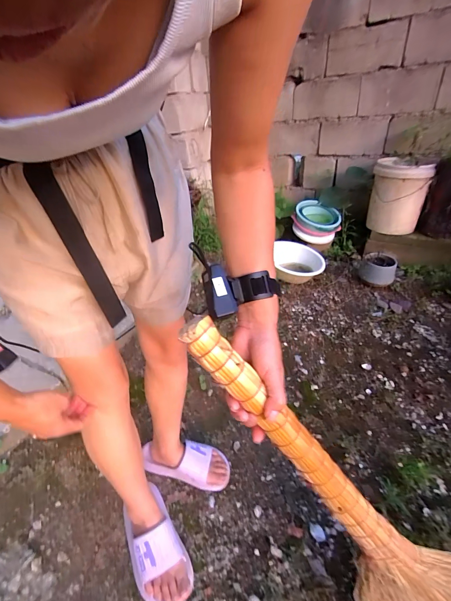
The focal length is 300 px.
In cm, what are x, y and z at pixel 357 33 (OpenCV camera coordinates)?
(69.4, -140.1, 155.5)

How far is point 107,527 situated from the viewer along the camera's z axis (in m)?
0.754

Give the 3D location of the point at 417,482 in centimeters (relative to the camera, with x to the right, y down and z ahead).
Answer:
(52.0, 49.3, 80.2)

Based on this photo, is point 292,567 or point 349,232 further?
point 349,232

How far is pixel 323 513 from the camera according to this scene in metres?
0.766

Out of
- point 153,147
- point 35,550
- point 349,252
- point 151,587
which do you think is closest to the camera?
point 153,147

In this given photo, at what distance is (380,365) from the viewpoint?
1.150m

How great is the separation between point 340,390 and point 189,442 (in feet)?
1.864

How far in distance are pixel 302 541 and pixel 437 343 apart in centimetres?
93.1

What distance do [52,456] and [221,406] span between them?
536mm

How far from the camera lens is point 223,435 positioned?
947mm

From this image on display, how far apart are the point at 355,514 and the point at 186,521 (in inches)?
19.84

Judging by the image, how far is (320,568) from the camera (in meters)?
0.675

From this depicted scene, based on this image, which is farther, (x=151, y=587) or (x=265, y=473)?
(x=265, y=473)

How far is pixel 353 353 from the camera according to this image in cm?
119.8

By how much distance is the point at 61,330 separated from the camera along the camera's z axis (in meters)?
0.470

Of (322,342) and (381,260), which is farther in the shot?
(381,260)

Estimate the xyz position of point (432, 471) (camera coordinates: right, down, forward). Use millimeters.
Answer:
(588, 486, 842)

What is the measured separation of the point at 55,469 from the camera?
86.6 cm

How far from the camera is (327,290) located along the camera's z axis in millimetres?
1586

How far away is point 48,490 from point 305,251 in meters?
1.575

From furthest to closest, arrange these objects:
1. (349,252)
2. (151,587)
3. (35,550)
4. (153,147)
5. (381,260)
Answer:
1. (349,252)
2. (381,260)
3. (35,550)
4. (151,587)
5. (153,147)

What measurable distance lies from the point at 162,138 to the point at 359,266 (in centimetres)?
153.1
